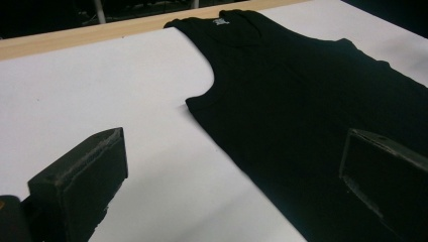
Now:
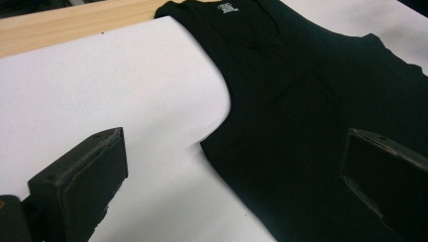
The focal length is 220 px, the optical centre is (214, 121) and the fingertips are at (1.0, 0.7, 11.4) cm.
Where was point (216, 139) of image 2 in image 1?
[199, 100]
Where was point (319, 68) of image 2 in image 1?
[292, 60]
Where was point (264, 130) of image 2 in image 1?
[239, 98]
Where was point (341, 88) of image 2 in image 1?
[310, 74]
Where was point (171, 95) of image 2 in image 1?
[168, 75]
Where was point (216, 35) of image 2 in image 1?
[208, 39]
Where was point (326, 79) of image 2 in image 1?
[297, 68]
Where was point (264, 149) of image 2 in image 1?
[238, 110]
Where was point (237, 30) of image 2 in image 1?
[226, 36]
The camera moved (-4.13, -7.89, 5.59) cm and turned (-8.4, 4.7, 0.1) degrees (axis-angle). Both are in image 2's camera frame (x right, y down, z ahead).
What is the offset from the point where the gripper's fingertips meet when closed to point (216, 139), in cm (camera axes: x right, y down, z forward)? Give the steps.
Same point in image 1: (199, 100)
Lens distortion: small
Without the rotation = (199, 100) rotated by (8.4, -4.7, -0.1) degrees = (180, 66)
Parallax in y = 66 - 139 = -73 px
Pixels from centre = 66 - 121 = -55 px
Depth = (focal length * move down - pixels from centre * move ahead) / parallax = (220 * (-7.89) - (-55) * 5.59) / (-73) = (-1735.8 - (-307.45)) / (-73) = -1428.35 / (-73) = 19.6 cm
Right of the camera = (x - centre x) * depth / focal length = (216 - 214) * 19.6 / 220 = 0.2 cm
Down from the camera = (y - centre y) * depth / focal length = (139 - 121) * 19.6 / 220 = 1.6 cm
From the fingertips = (right, down, depth) - fingertips = (0.2, 1.6, 19.6) - (1.0, 0.7, 11.4) = (-0.8, 0.9, 8.2) cm
Between the fingers? no
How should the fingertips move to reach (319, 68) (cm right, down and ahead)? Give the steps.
Same point in image 1: (292, 60)
Lens distortion: small
Without the rotation = (292, 60) rotated by (8.4, -4.7, -0.1) degrees = (276, 26)
Parallax in x = 276 - 319 = -43 px
Pixels from centre = 276 - 214 = 62 px
Depth = (focal length * move right - pixels from centre * move ahead) / parallax = (220 * (-4.13) - 62 * 5.59) / (-43) = (-908.6 - 346.58) / (-43) = -1255.18 / (-43) = 29.2 cm
Right of the camera = (x - centre x) * depth / focal length = (319 - 214) * 29.2 / 220 = 13.9 cm
Down from the camera = (y - centre y) * depth / focal length = (68 - 121) * 29.2 / 220 = -7.0 cm
From the fingertips = (right, down, depth) - fingertips = (13.9, -7.0, 29.2) - (1.0, 0.7, 11.4) = (12.9, -7.7, 17.8) cm
Between the fingers? no
